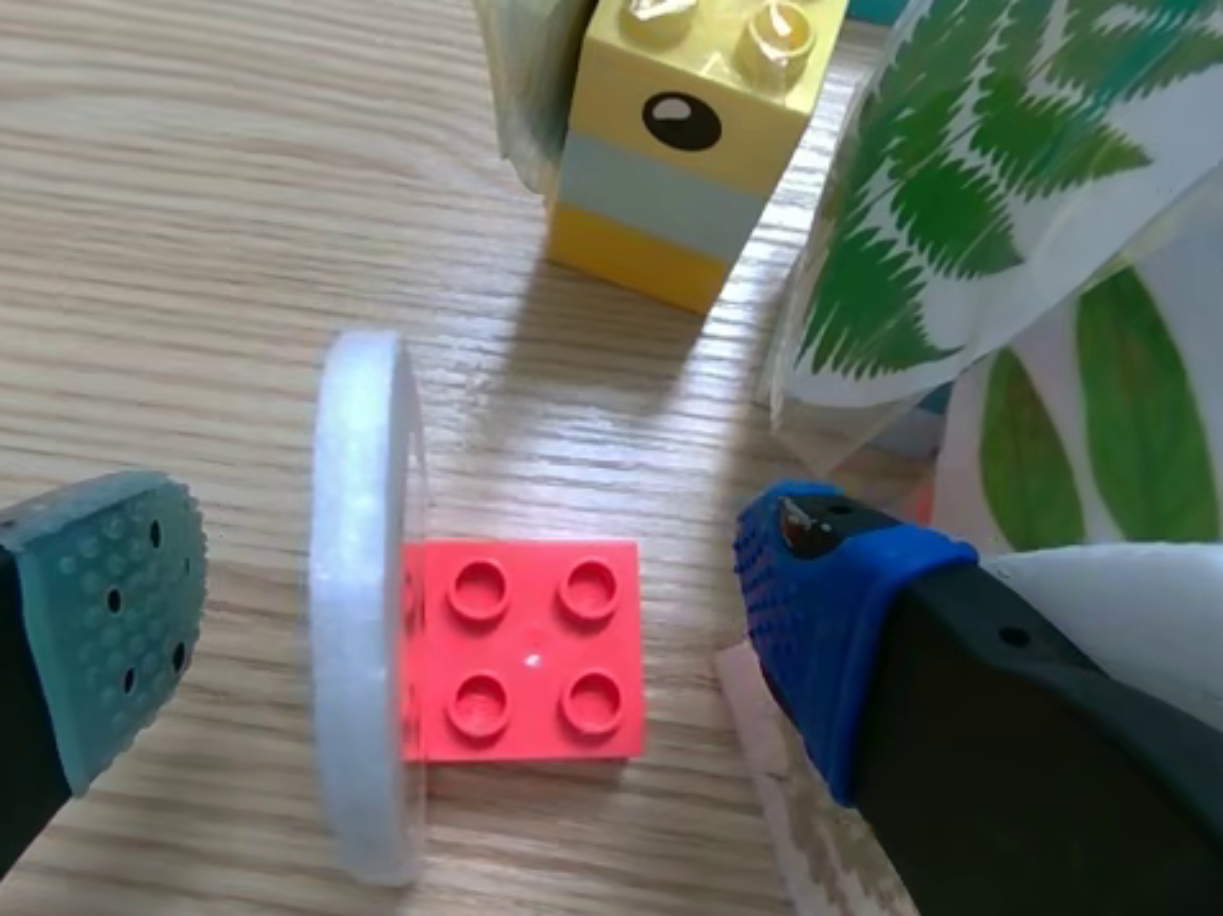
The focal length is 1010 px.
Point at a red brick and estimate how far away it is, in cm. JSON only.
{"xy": [525, 653], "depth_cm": 15.5}
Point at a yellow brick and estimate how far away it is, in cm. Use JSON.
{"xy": [715, 113], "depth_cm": 13.4}
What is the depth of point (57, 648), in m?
0.104
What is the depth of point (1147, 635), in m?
0.085
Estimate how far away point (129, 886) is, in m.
0.151
